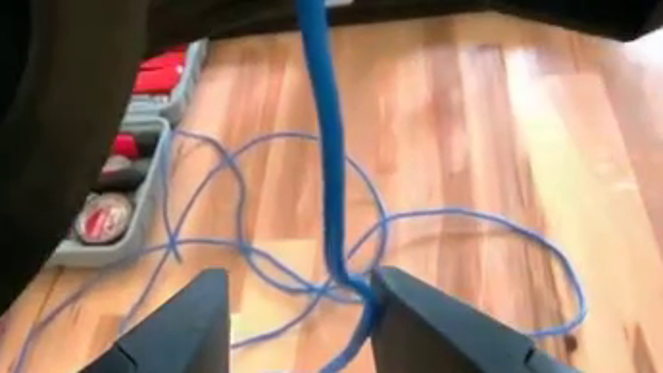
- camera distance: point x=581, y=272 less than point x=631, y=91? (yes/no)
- Yes
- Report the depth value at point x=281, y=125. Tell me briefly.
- Looking through the camera, point x=281, y=125 is about 466 millimeters away.
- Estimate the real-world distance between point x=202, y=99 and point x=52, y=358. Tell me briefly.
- Point x=202, y=99 and point x=52, y=358 sit about 240 millimeters from each other.
